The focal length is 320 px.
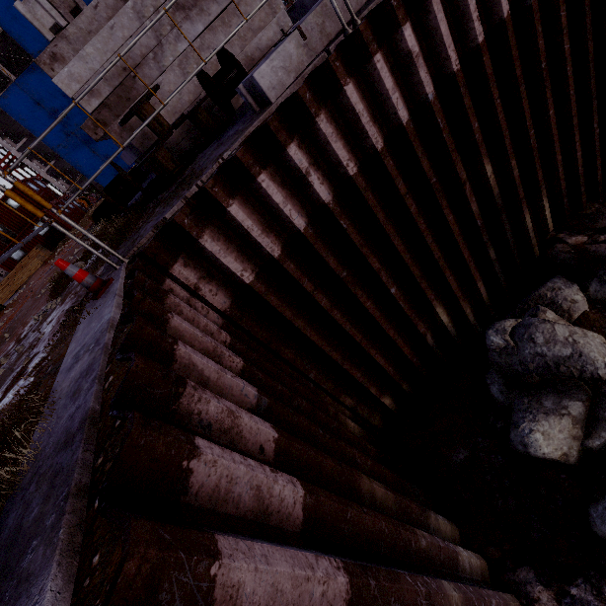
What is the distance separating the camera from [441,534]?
4.47 m

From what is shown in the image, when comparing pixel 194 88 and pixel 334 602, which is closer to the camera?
pixel 334 602

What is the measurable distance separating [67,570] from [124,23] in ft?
22.7

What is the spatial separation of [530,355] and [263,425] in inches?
182

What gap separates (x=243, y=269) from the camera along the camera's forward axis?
13.4 feet

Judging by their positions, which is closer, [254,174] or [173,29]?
[254,174]

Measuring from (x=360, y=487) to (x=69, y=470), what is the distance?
2621 mm

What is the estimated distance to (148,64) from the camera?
528cm

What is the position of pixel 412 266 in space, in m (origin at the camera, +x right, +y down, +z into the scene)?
(1.85, -0.62, 5.36)

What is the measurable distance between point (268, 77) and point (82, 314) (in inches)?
137

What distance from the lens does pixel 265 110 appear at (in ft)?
12.8

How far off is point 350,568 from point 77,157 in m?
62.0

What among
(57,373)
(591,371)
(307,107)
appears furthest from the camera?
(591,371)

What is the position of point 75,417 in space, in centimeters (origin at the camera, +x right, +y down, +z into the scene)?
(-125, 63, 174)

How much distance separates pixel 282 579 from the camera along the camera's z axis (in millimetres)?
1321

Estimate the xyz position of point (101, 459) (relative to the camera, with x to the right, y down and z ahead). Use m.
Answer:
(-0.92, 0.71, 1.45)

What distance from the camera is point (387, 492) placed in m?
3.57

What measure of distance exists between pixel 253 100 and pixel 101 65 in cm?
296

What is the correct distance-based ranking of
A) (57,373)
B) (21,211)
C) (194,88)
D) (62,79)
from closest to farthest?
(57,373)
(62,79)
(194,88)
(21,211)

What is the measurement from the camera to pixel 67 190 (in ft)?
163

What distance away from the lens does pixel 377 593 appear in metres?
1.81

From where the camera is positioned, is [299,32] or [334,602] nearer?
[334,602]

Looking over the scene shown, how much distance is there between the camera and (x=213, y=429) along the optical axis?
6.61 feet
